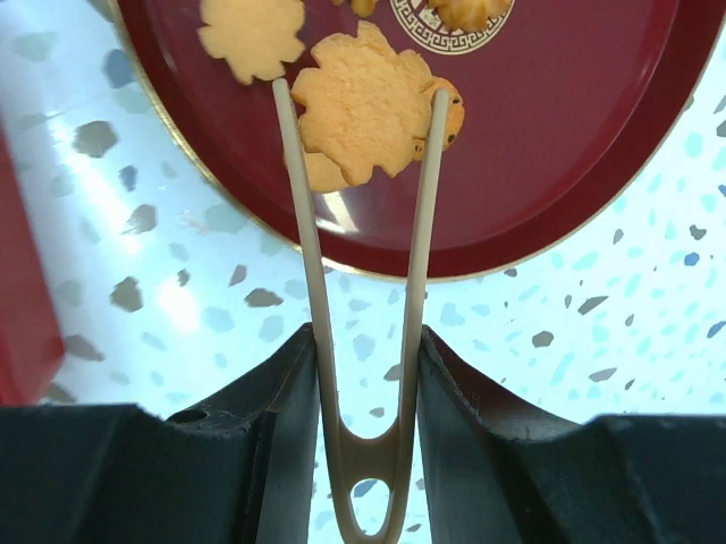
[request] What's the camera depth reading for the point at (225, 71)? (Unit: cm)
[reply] Maybe 19.9cm.
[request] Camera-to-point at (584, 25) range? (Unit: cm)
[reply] Depth: 24.2cm.
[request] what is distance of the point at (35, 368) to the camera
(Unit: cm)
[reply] The point at (35, 368) sits about 19.5cm away.
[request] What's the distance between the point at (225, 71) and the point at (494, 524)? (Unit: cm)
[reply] About 20.5cm apart.
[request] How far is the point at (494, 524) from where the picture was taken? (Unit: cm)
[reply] It's about 6.3cm away.
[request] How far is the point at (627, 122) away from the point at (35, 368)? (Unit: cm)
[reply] Around 34.1cm.
